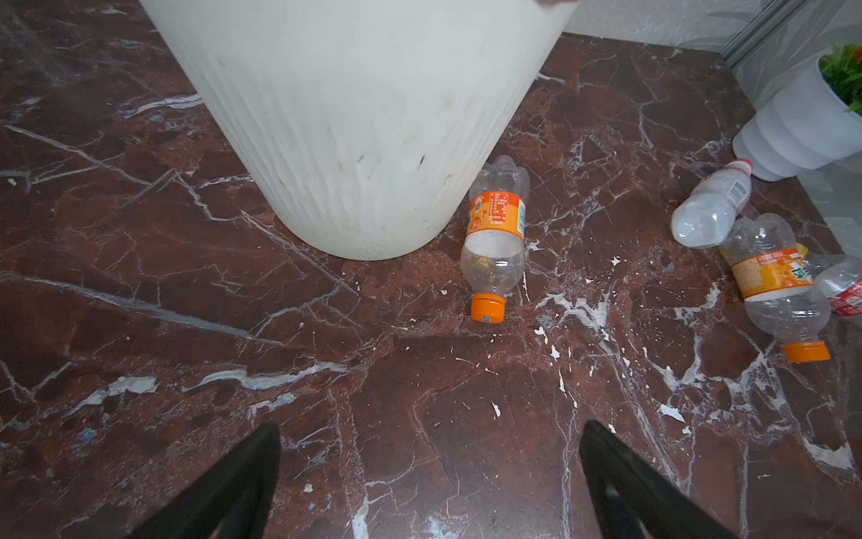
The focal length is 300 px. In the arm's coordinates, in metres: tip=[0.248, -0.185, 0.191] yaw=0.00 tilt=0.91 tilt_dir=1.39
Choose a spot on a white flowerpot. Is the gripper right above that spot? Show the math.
White flowerpot: at (363, 98)
Where the gripper would land: (384, 421)
Offset right in the image: about -0.030 m
Offset up in the image: about 0.119 m
Image right, in the arm's axes = (cos(yaw), sin(yaw)) = (cos(0.00), sin(0.00)) = (1.000, 0.000)
Image up, in the arm's axes = (-sin(yaw), cos(yaw)) = (0.000, 1.000)
Move = offset right * image right + offset up * image up = -0.030 * (1.000, 0.000) + 0.119 * (0.000, 1.000) = (-0.030, 0.119) m
Target = tip + move = (0.248, -0.185) + (-0.030, 0.119) = (0.218, -0.066) m
Length of the move = sqrt((-0.030)^2 + 0.119^2) = 0.123 m
Lined up (within 0.02 m)? 0.123 >= 0.02, so no
